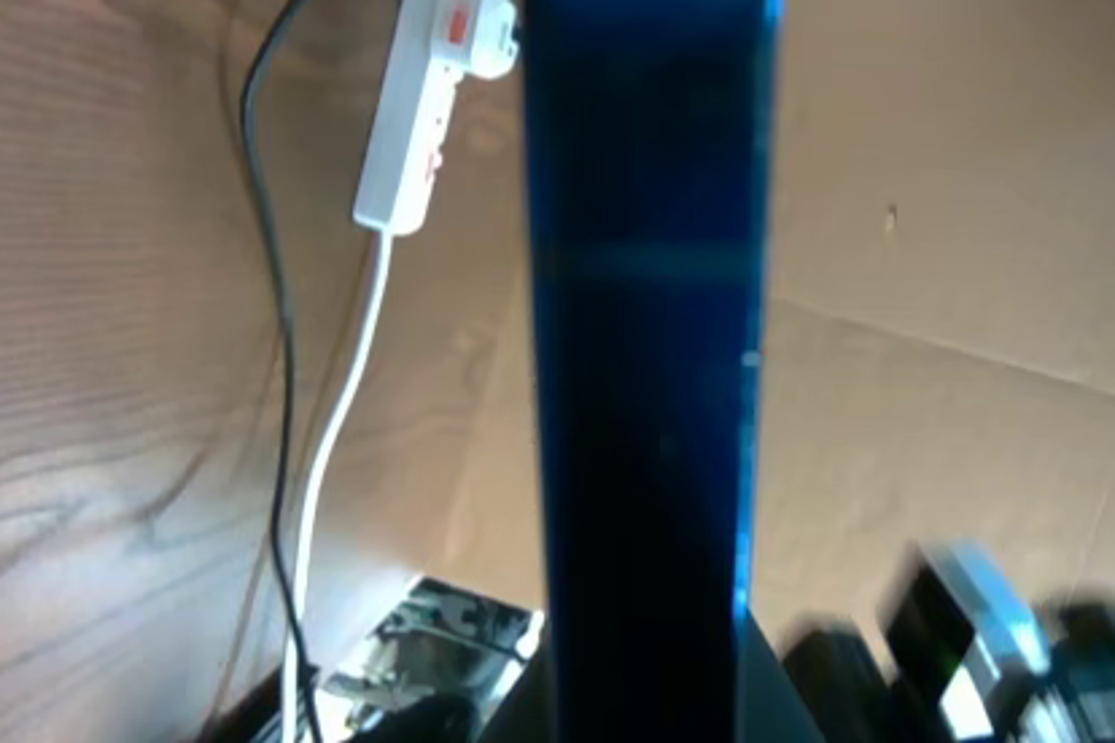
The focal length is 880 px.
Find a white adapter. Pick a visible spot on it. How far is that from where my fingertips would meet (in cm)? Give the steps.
Where the fingertips would meet: pixel (658, 638), depth ~ 9.5 cm
White adapter: pixel (453, 41), depth ~ 47.5 cm
Forward = object depth - fingertip depth = 47.5 - 9.5 = 38.0 cm
Right of the fingertips ~ -11.5 cm
Down from the fingertips ~ -19.0 cm
Straight-line distance = sqrt(forward**2 + right**2 + down**2) = sqrt(38.0**2 + (-11.5)**2 + (-19.0)**2) = 44.0 cm
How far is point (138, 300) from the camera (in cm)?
34.0
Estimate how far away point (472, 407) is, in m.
0.933
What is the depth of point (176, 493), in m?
0.406
